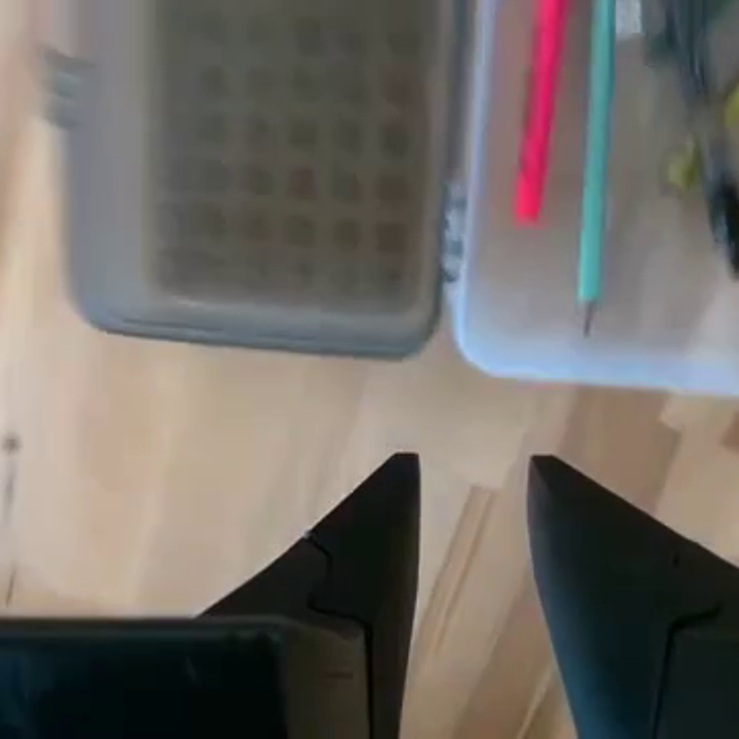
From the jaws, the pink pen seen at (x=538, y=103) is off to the right as seen in the photo.
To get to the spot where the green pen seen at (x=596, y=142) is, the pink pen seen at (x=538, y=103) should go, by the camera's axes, 2 centimetres right, 1 centimetre down and 0 centimetres forward.
